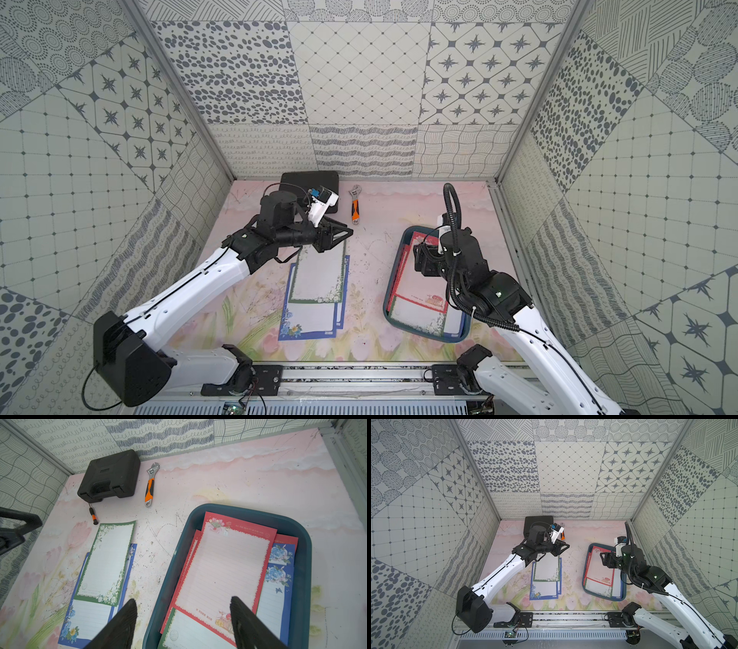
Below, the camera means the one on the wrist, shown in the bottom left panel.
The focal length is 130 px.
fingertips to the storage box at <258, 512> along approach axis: 0.210 metres
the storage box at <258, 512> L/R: right
